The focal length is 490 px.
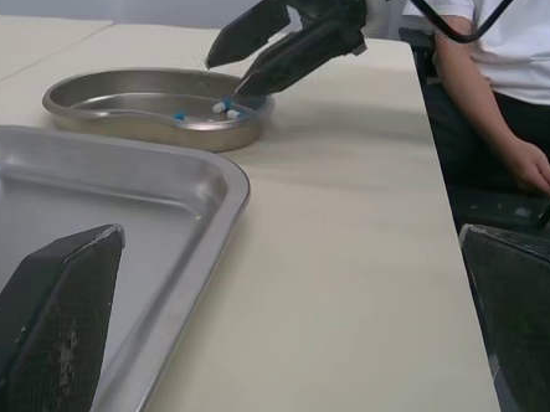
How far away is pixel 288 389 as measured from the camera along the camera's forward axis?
0.184m

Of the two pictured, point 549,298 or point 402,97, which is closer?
point 549,298

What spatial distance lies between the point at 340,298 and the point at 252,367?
5.7 cm

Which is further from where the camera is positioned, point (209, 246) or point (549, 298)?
point (209, 246)

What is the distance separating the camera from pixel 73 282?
0.073 m

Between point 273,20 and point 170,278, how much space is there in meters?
0.221

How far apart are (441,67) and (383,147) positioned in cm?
69.6

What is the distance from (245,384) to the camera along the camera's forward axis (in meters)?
0.185

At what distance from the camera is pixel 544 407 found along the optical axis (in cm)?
7.8

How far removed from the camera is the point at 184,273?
201 millimetres

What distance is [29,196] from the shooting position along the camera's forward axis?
0.283 metres

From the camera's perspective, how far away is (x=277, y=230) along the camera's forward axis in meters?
0.269

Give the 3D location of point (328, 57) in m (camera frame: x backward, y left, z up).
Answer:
(-0.323, -0.035, 0.098)

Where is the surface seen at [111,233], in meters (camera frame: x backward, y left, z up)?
(-0.094, 0.032, -0.005)

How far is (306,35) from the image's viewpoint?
1.021 ft

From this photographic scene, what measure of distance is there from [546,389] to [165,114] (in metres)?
0.369

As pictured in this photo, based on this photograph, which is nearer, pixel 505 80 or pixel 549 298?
pixel 549 298
